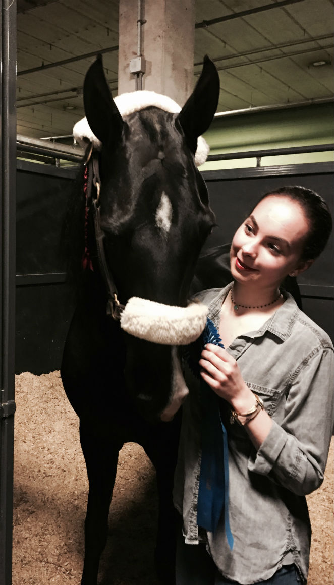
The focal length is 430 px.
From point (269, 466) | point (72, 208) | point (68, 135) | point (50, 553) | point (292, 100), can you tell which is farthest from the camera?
point (68, 135)

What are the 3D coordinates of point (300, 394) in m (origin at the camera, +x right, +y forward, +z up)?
(0.23, 0.74, -0.18)

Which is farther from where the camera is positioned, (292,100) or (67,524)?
(292,100)

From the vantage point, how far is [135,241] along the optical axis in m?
0.77

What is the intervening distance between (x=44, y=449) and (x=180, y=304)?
166 centimetres

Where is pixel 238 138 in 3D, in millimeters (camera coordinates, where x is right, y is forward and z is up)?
(1228, 7445, 2651)

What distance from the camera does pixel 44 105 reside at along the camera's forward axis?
7.48m

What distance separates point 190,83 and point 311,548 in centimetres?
307

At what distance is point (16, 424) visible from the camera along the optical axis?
229cm

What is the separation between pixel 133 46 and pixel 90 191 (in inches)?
106

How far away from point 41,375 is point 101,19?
3.53m

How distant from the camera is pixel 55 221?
2.88m

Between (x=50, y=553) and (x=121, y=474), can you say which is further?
(x=121, y=474)

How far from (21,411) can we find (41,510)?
31.1 inches

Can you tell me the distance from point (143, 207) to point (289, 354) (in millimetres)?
369

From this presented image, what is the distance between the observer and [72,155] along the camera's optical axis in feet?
11.5

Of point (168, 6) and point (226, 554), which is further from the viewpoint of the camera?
point (168, 6)

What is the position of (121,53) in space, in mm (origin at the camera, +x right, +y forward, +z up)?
(-331, 3174, 1752)

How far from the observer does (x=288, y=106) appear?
253 inches

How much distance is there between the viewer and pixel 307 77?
575 centimetres

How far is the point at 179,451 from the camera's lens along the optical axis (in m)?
0.91

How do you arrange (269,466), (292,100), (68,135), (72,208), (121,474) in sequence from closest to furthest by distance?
(269,466)
(72,208)
(121,474)
(292,100)
(68,135)

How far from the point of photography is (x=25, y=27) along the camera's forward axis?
4.49 m
